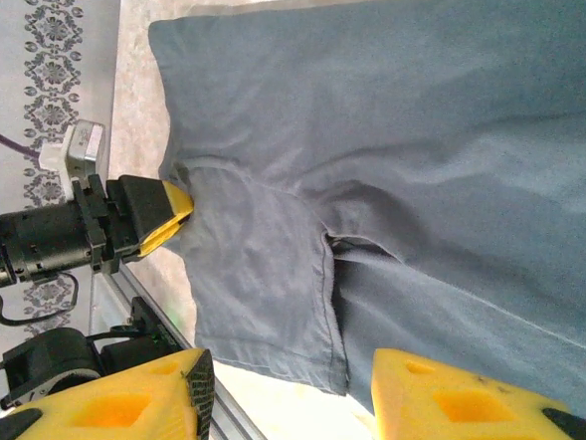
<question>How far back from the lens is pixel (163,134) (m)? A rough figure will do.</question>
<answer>0.45</answer>
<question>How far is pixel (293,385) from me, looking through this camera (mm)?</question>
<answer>292</answer>
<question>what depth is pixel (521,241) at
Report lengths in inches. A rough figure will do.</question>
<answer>7</answer>
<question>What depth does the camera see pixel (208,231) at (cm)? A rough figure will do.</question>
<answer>37</answer>
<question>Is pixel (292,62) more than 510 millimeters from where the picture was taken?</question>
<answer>No</answer>
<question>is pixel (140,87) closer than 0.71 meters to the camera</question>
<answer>Yes</answer>
